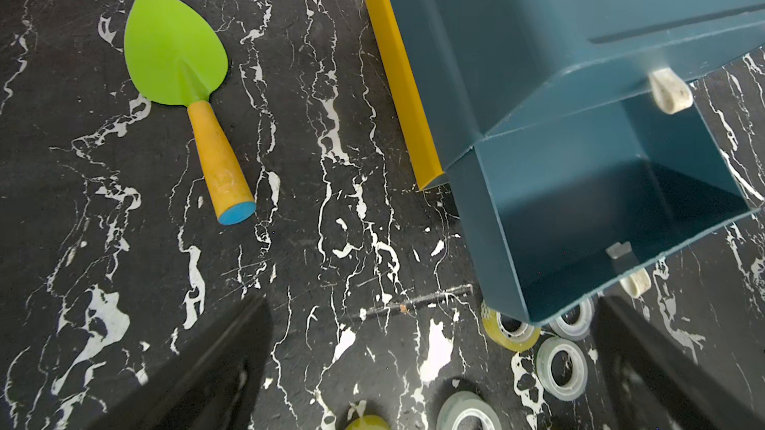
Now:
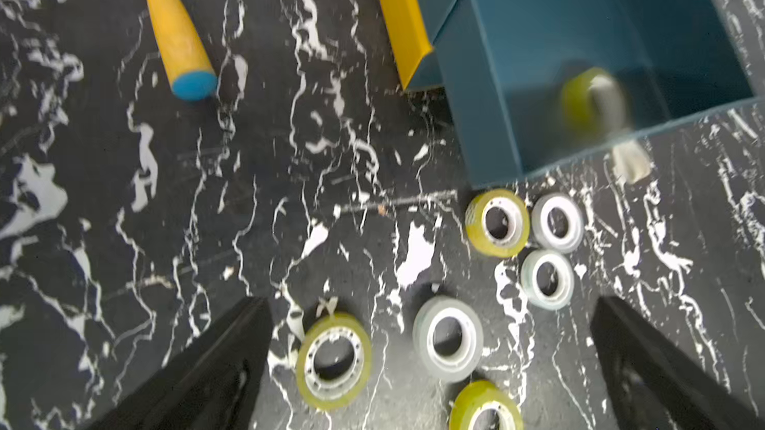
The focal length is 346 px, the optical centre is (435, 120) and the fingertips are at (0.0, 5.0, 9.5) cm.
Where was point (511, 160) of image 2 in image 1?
[520, 307]
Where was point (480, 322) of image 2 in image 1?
[499, 419]
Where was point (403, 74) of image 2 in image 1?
[418, 178]
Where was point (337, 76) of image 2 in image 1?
[358, 181]
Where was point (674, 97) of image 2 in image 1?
[672, 191]
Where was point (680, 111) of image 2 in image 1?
[681, 210]
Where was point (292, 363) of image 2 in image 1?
out of view
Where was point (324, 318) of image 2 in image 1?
[355, 421]
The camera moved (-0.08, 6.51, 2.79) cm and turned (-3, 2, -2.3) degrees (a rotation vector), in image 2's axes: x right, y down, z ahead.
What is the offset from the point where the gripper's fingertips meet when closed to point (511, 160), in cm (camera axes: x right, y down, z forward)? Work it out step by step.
Match in image 1: (520, 307)
Lens distortion: small, but non-square pixels can throw off triangulation
Estimated depth ≈ 15.7 cm
Right of the camera = (x - centre x) · depth / focal length = (511 - 435) · 15.7 / 346 = 3.4 cm
Down from the camera = (y - centre y) · depth / focal length = (160 - 120) · 15.7 / 346 = 1.8 cm
Offset = (right, down, depth) - fingertips = (3.4, 1.8, 15.7) - (0.0, 5.0, 9.5) = (3.4, -3.2, 6.2) cm
Between the fingers? no
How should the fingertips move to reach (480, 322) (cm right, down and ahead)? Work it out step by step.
Match in image 1: (499, 419)
Lens distortion: small, but non-square pixels can throw off triangulation
Estimated depth ≈ 24.2 cm
Right of the camera ≈ 3.2 cm
Down from the camera ≈ 13.3 cm
Offset = (right, down, depth) - fingertips = (3.2, 13.3, 24.2) - (0.0, 5.0, 9.5) = (3.2, 8.3, 14.7) cm
Between the fingers? no
